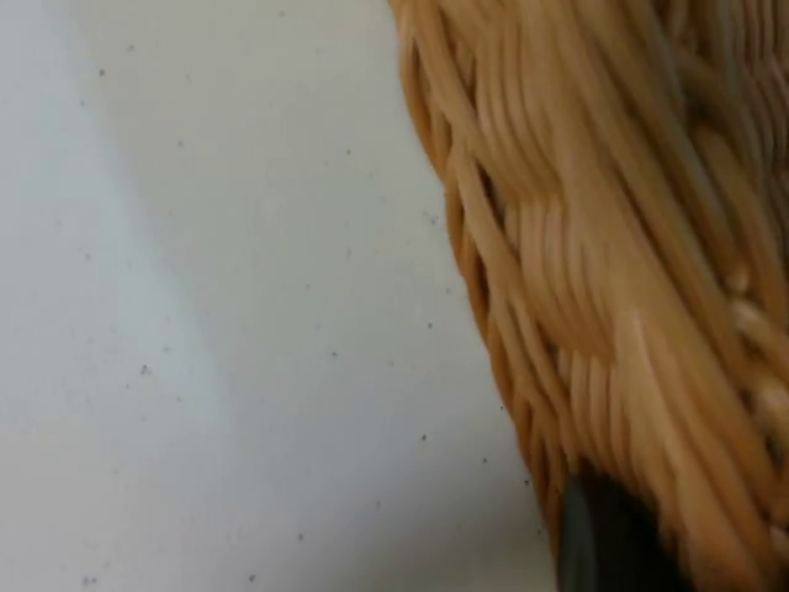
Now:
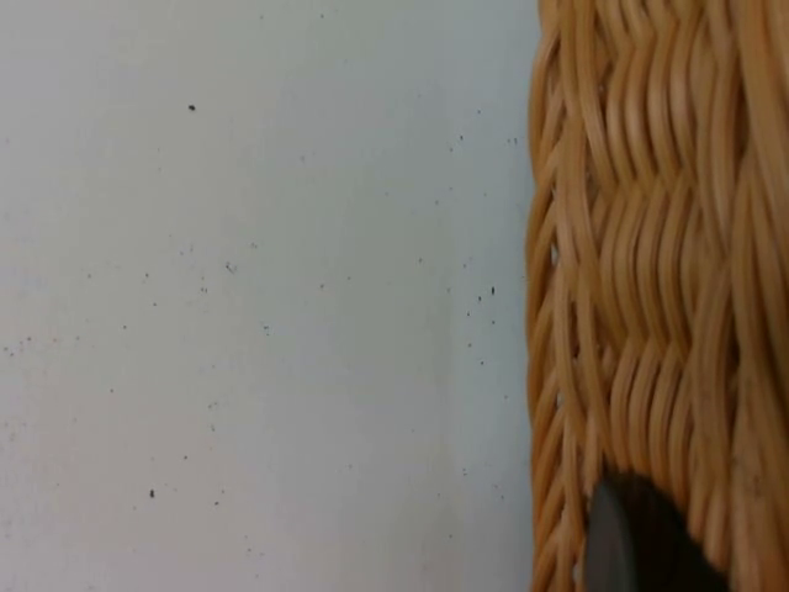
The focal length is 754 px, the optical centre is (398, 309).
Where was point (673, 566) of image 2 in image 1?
on the gripper
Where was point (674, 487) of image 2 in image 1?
on the gripper
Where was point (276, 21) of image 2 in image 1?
[61, 66]
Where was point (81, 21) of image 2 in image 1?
out of view
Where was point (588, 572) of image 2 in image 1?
on the gripper
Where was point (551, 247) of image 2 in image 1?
moved
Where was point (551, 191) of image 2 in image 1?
moved
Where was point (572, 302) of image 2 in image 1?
moved
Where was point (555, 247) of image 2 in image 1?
moved
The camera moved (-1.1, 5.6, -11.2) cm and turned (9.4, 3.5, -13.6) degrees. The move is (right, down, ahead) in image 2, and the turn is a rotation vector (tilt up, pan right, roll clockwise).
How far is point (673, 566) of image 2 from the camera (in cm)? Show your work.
Match in image 1: it moves with the camera, so can't triangulate
Depth by eye ≈ 8.6 cm
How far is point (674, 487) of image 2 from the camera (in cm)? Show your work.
Match in image 1: it moves with the camera, so can't triangulate
Depth by eye ≈ 10.8 cm
